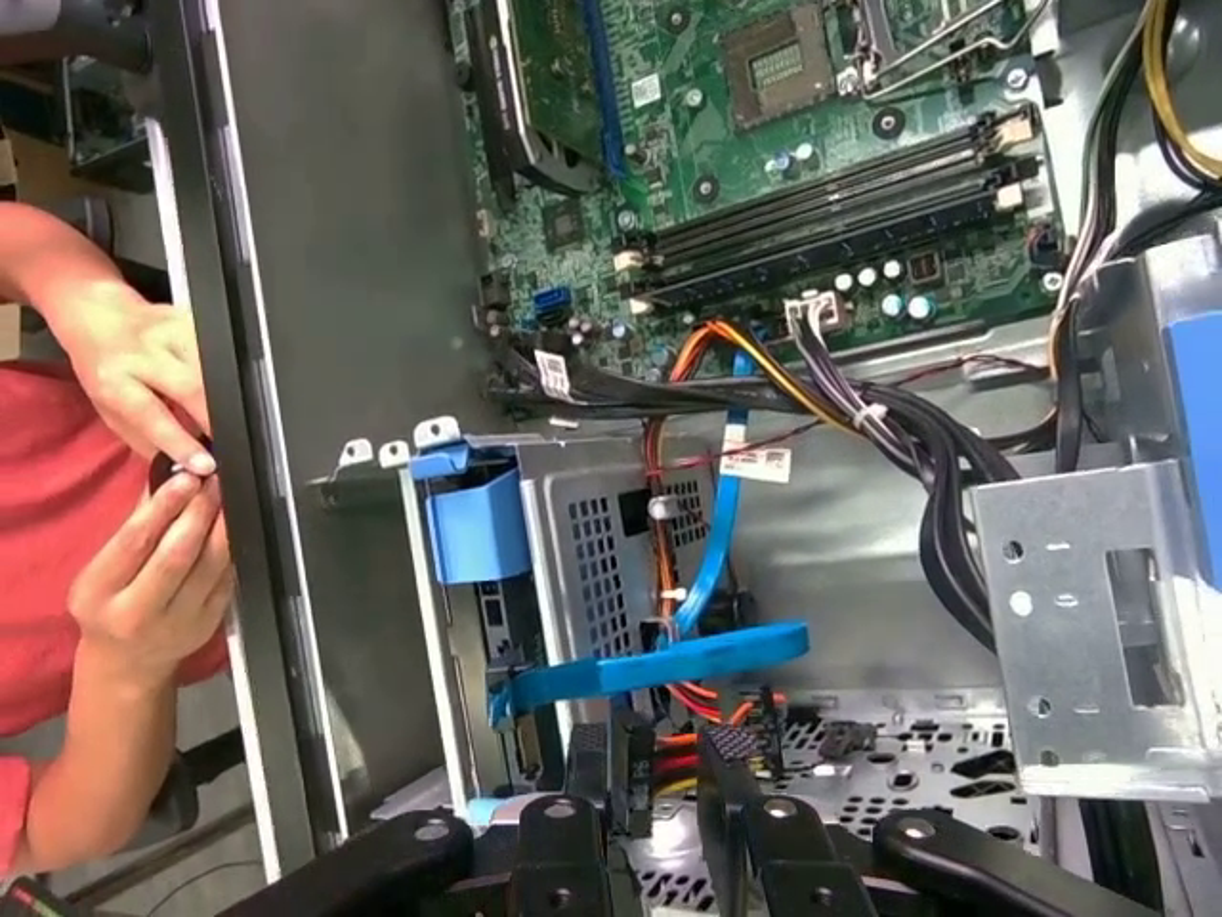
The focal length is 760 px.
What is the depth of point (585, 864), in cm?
9.4
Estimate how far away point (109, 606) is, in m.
0.450
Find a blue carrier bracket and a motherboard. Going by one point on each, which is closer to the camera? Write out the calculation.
Blue carrier bracket: at (753, 648), depth ≈ 18.5 cm
Motherboard: at (690, 161), depth ≈ 32.6 cm
Depths: 18.5 < 32.6
Closer to the camera: blue carrier bracket
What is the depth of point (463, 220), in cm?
37.4
